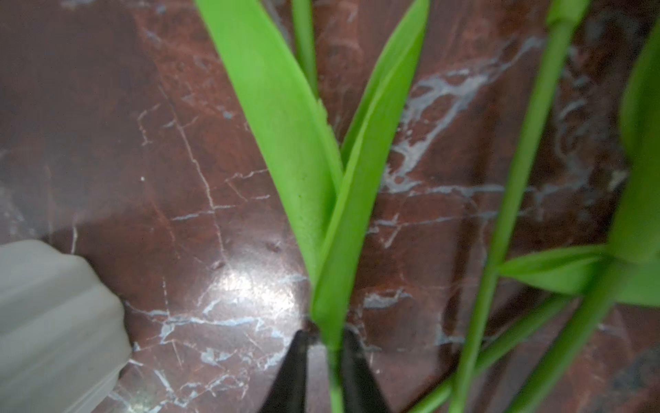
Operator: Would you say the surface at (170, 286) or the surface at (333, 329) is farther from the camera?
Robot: the surface at (170, 286)
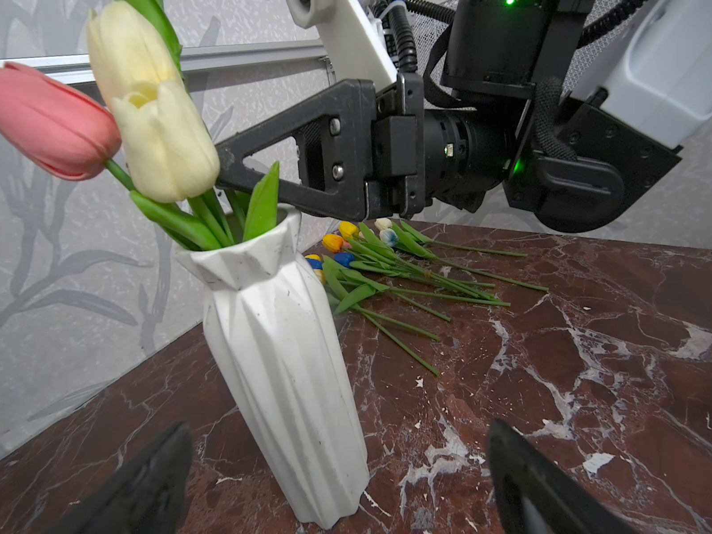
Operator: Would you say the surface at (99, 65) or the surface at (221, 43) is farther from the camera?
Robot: the surface at (221, 43)
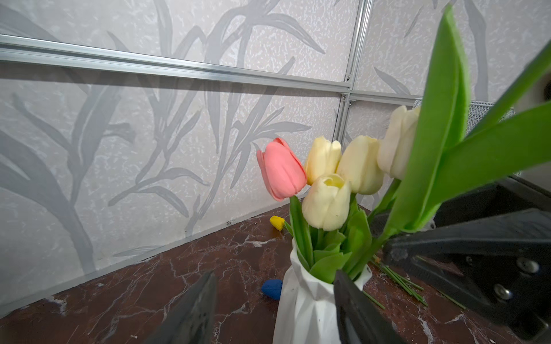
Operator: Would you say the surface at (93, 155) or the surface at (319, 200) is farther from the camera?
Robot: the surface at (93, 155)
